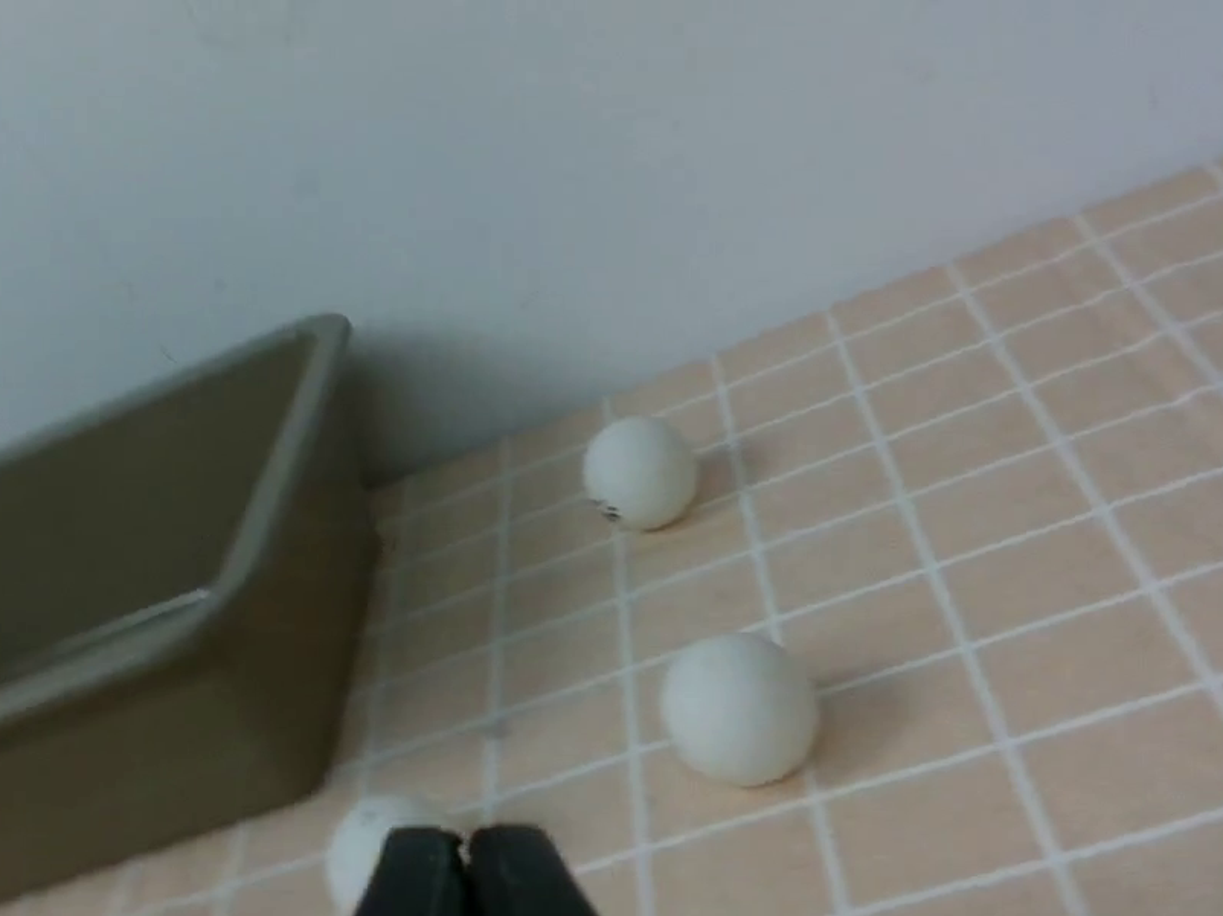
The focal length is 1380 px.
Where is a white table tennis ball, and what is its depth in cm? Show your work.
Position in the image: (740, 704)
Edge pixels: (723, 635), (756, 784)
Size in the image = sqrt((756 - 723)**2 + (784 - 635)**2) = 153 px
True size ~ 3.9 cm
Depth = focal length * true size / size in the image = 1380 * 3.9 / 153 = 35.2 cm
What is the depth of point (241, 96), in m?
0.556
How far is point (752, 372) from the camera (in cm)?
55.4
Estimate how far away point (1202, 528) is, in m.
0.367
